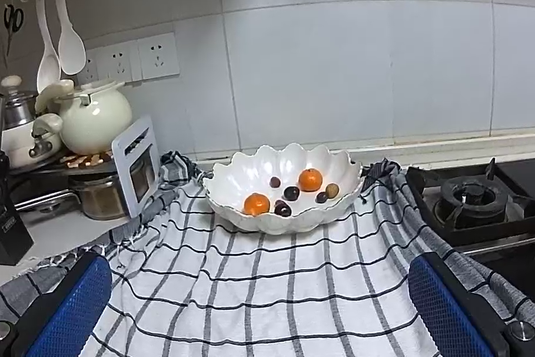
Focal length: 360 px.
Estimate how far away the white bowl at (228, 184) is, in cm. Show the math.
Physical size: about 27.1 cm
Edge pixels: (207, 194), (359, 183)
Size in the image = sqrt((359 - 207)^2 + (194 - 183)^2) = 152 px
Depth = focal length * physical size / size in the image = 360 * 27.1 / 152 = 64.2 cm
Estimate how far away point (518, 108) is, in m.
0.706
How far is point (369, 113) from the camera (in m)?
0.748
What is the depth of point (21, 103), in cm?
64.2
